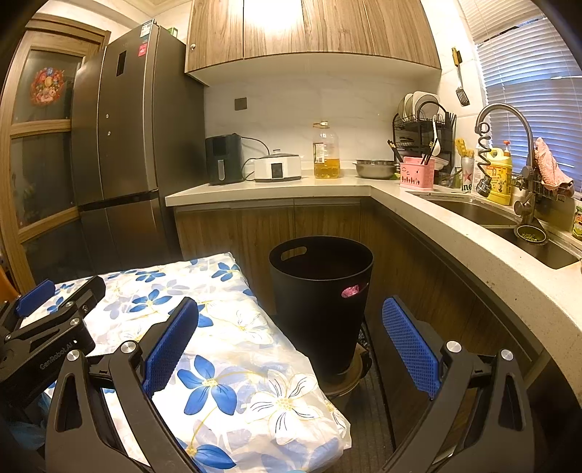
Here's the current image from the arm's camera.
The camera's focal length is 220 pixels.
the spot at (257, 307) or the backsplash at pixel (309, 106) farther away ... The backsplash at pixel (309, 106)
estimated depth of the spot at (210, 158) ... 1.215 metres
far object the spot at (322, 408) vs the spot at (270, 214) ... The spot at (270, 214)
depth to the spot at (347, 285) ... 0.378 metres
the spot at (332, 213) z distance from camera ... 0.977 metres
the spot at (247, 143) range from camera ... 1.399 metres
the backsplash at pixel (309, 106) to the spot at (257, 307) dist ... 1.341 metres
